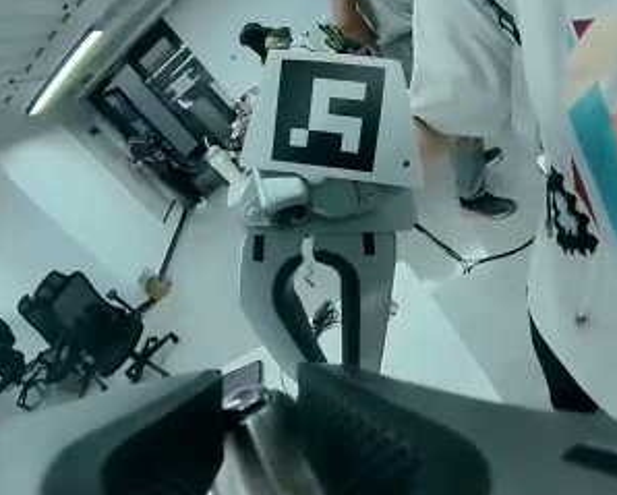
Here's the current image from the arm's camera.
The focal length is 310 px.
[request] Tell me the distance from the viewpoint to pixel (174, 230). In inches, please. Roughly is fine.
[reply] Roughly 188 inches.
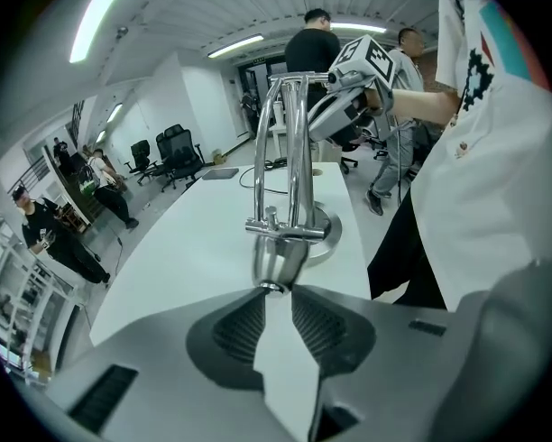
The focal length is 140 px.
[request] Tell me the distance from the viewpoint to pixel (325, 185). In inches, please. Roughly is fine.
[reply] Roughly 15 inches.
